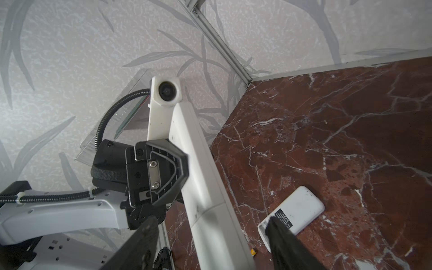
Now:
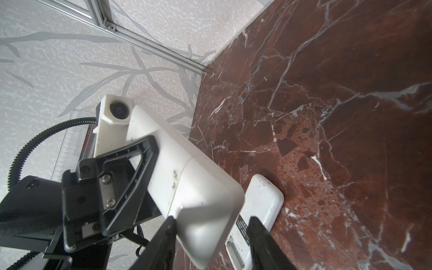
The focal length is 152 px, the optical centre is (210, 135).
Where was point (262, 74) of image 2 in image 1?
[322, 117]
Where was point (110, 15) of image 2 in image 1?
[201, 3]
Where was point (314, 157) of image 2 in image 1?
[357, 190]
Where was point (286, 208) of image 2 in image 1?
[323, 216]
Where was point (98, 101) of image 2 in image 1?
[158, 68]
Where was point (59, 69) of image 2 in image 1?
[140, 26]
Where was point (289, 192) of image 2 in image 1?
[329, 206]
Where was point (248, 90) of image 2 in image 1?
[305, 123]
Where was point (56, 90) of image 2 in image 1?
[130, 43]
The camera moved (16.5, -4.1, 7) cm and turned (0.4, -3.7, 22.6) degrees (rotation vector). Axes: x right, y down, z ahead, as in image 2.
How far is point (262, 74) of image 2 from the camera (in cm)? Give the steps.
In image 1: (322, 117)
Lens distortion: small
Corrected for the turn = (322, 117) rotated by (-0.4, 3.7, -22.6) degrees = (321, 72)
Parallax in x = 321 − 262 = 59 px
Pixels from centre = 321 − 210 = 111 px
Depth = (focal length × move right − pixels from centre × move ahead) / parallax = (152 × 16.5 − 111 × 7) / 59 = (2508 − 777) / 59 = 1731 / 59 = 29.3 cm
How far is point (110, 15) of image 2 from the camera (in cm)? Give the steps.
In image 1: (201, 3)
Lens distortion: small, but non-square pixels can throw off triangulation
Estimated depth ≈ 51.5 cm
